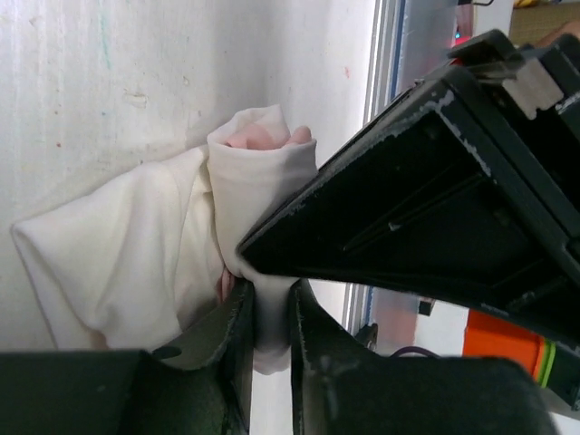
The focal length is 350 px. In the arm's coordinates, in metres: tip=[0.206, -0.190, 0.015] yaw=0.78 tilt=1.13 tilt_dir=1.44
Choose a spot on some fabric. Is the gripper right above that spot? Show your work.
Fabric: pixel (123, 263)
Where the gripper would land: (250, 272)
Offset right in the picture ≈ -0.064 m
Offset up in the picture ≈ 0.028 m
Picture right, in the arm's axes = (cos(yaw), sin(yaw)) = (cos(0.78), sin(0.78)) = (0.711, 0.703)
Picture up, in the arm's axes = (-sin(yaw), cos(yaw)) = (-0.703, 0.711)
Move = offset right · picture right + offset up · picture up = -0.064 · (0.711, 0.703) + 0.028 · (-0.703, 0.711) = (-0.065, -0.025) m
Target = tip + move = (0.206, -0.190) + (-0.065, -0.025) = (0.141, -0.215) m
Distance to move = √((-0.065)² + (-0.025)²) = 0.070 m
Lined up (within 0.02 m)? 0.070 ≥ 0.02, so no
